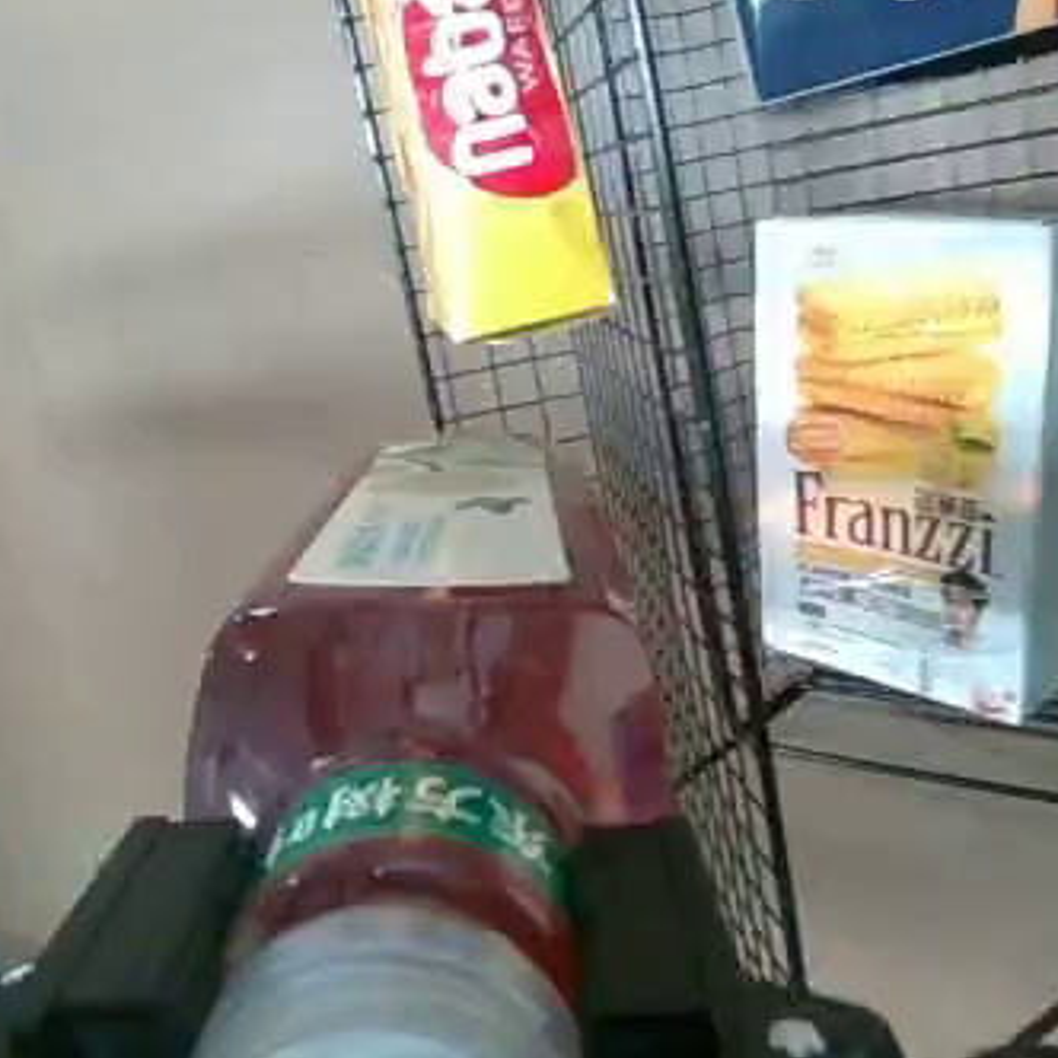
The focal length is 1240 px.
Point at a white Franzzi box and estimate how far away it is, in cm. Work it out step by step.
Location: (922, 342)
Edges: (924, 218), (924, 693)
Apparent span = 693 - 218 = 475 px
Physical span ≈ 15.4 cm
Distance from the camera = focal length * physical span / apparent span = 1240 * 15.4 / 475 = 40.2 cm
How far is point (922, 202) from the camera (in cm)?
41.2
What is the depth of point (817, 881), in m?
0.531
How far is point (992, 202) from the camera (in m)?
0.397
